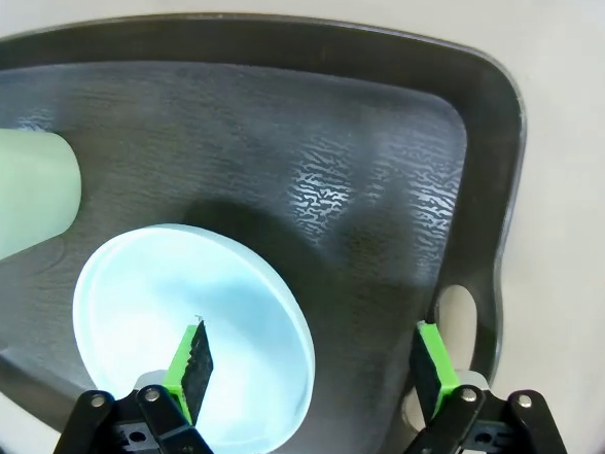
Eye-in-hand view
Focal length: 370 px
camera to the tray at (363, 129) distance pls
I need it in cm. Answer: About 16.5 centimetres from the camera.
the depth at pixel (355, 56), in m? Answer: The camera is 0.149 metres from pixel (355, 56).
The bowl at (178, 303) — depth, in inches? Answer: Depth: 5.9 inches.
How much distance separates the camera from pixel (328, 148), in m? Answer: Close to 0.170 metres.
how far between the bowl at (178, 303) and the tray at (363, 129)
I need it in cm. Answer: Roughly 11.2 centimetres.
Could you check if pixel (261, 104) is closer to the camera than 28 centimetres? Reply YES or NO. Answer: YES
